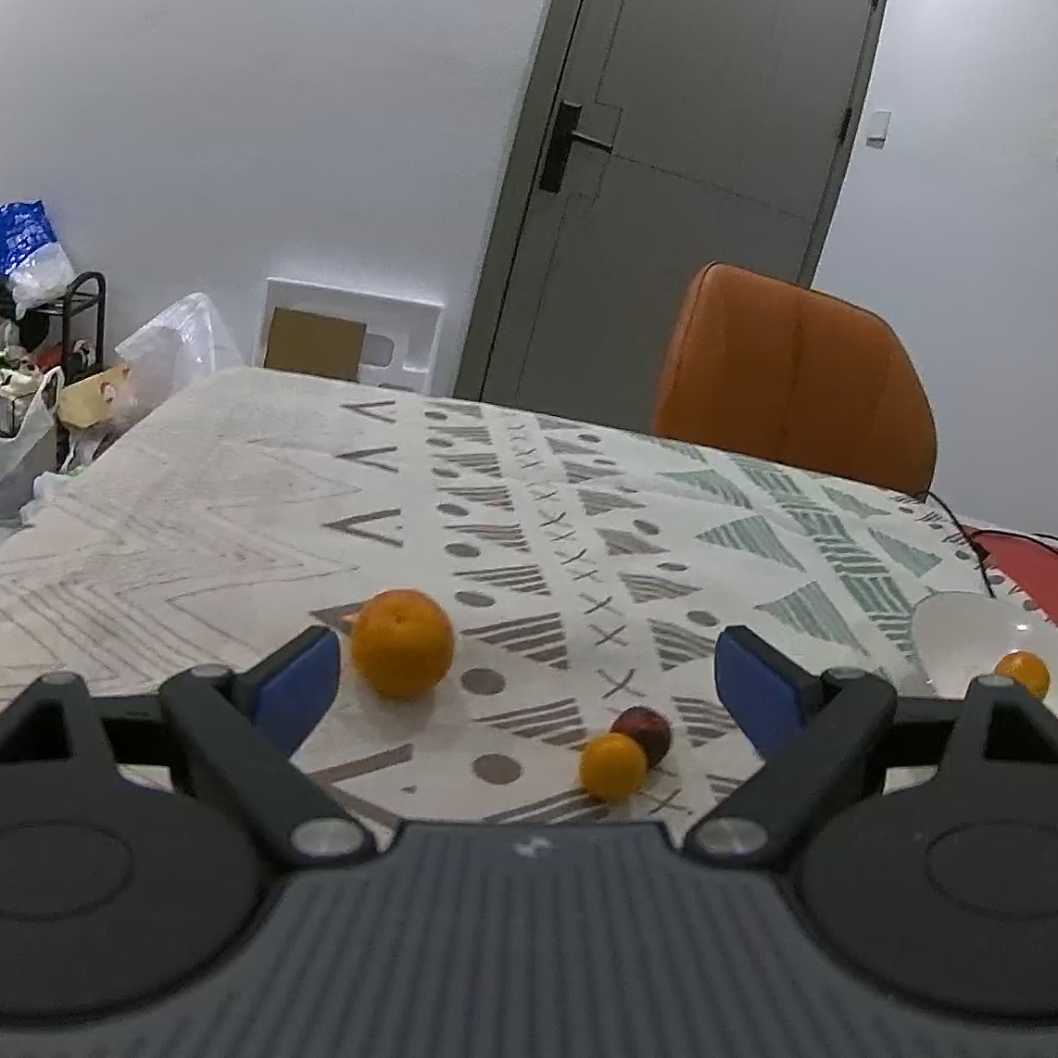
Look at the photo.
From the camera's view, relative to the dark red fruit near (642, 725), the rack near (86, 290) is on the left.
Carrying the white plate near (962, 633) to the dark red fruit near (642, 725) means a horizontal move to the left in the frame.
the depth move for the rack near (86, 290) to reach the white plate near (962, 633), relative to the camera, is closer
